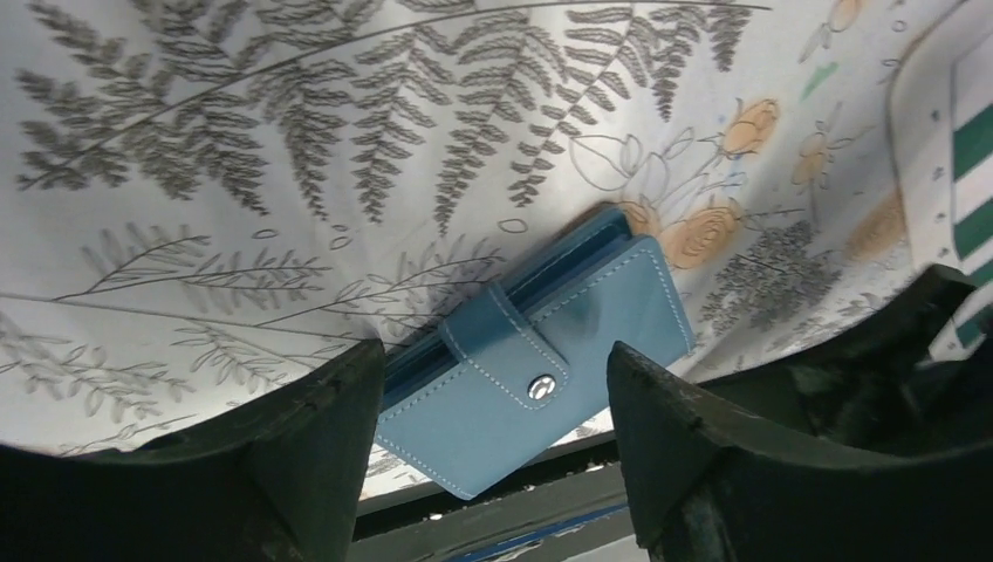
Locate the metal snap stud relative to the gripper fingertips. Express the answer as x, y, z in centimeters on the camera axes x right, y up, z backward.

(1.6, -1.3, -1.2)

